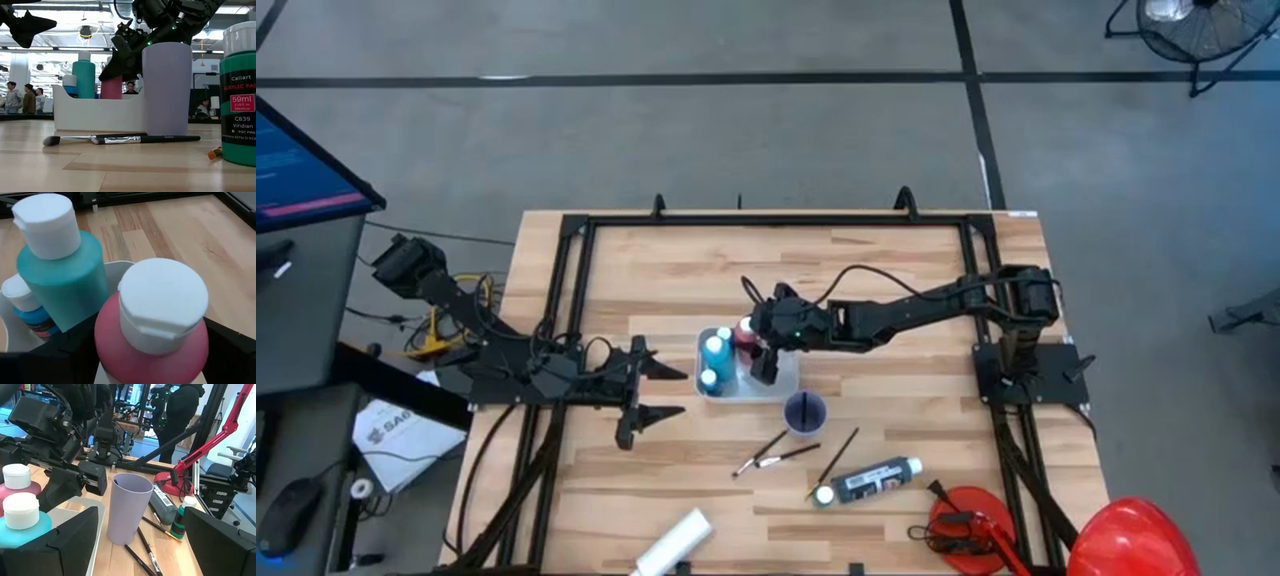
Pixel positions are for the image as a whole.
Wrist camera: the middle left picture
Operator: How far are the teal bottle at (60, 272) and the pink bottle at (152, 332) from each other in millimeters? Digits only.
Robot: 63
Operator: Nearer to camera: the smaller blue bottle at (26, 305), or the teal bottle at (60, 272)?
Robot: teal bottle
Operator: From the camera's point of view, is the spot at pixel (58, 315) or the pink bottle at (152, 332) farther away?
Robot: spot at pixel (58, 315)
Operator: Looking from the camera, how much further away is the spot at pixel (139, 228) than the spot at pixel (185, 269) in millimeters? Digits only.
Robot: 285
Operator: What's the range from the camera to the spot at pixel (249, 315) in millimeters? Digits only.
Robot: 232
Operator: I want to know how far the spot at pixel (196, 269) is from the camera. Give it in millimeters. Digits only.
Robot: 283
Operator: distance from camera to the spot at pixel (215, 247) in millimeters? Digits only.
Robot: 318
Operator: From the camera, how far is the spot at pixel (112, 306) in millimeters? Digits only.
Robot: 86
